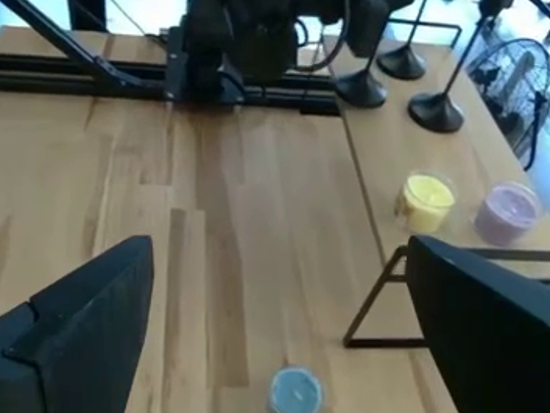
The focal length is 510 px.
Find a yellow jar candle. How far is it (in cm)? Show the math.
Location: (424, 204)
Opposite edges: (410, 231), (437, 177)
Apparent span = sqrt((437 - 410)^2 + (231 - 177)^2) = 60 px
Physical span: about 6.1 cm
Depth = focal length * physical span / apparent span = 510 * 6.1 / 60 = 51.9 cm
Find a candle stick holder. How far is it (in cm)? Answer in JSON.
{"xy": [399, 63], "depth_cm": 67.7}
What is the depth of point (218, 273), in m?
0.600
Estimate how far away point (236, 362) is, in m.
0.528
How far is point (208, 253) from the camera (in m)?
0.620
